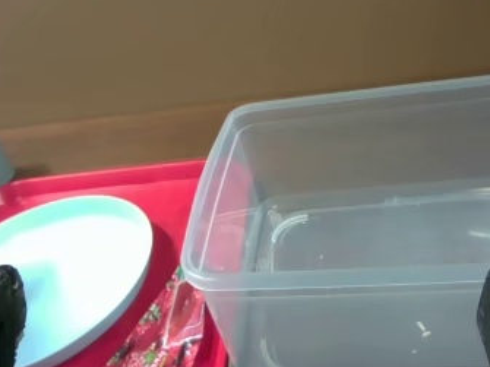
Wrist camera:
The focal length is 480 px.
The approach depth from the fingertips to the red tray at [157, 187] is about 0.325 m.
Relative to the end effector, the red tray at [157, 187] falls on the left.
